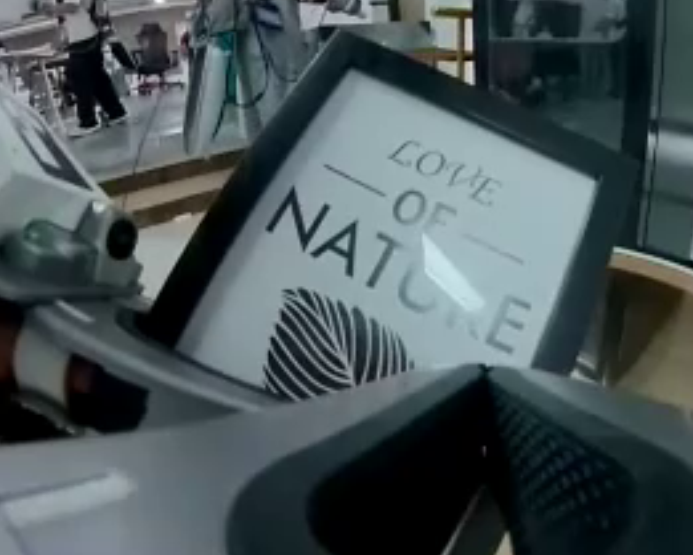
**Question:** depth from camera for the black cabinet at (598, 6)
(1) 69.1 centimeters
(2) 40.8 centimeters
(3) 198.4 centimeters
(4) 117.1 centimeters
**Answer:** (2) 40.8 centimeters

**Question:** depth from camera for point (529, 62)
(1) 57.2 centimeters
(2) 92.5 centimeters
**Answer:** (1) 57.2 centimeters

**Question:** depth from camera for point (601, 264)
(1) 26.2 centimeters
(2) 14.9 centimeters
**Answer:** (2) 14.9 centimeters

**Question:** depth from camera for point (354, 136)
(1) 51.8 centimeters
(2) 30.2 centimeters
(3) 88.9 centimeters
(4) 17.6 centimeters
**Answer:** (4) 17.6 centimeters

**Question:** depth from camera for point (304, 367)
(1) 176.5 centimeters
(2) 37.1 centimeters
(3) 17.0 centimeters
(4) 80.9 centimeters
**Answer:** (3) 17.0 centimeters

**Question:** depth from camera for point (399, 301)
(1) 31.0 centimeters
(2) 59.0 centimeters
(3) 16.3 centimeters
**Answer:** (3) 16.3 centimeters

